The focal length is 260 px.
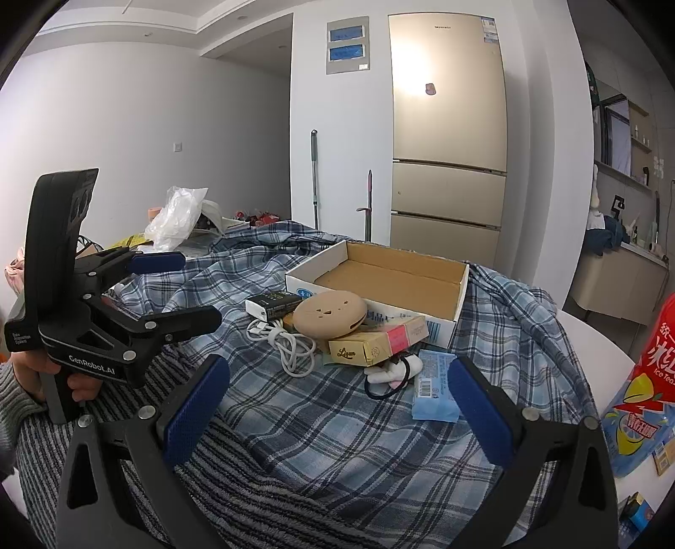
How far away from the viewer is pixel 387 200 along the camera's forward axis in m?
1.693

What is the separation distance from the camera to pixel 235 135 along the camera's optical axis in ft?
8.718

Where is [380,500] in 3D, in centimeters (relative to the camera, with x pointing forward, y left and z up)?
(12.4, -2.9, -14.3)

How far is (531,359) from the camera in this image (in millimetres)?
244

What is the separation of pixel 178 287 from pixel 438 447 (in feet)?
1.404

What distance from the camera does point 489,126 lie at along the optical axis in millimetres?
818

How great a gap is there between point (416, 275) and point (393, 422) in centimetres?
30.4

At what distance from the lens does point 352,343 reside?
0.223 m

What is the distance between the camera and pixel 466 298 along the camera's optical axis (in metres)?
0.395

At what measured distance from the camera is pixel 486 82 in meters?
0.727

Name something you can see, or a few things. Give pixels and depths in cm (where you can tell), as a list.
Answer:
- black hair tie (388,376)
- cable (287,342)
- blue packet (435,389): 19.8 cm

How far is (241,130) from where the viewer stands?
271.0 cm

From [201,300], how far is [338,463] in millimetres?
331

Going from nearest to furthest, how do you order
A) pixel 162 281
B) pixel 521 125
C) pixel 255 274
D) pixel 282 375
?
pixel 282 375 < pixel 162 281 < pixel 255 274 < pixel 521 125

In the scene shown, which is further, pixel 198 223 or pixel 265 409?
pixel 198 223

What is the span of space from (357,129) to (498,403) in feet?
6.092

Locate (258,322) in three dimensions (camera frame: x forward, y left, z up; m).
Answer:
(0.326, 0.102, -0.052)

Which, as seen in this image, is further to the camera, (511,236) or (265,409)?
(511,236)
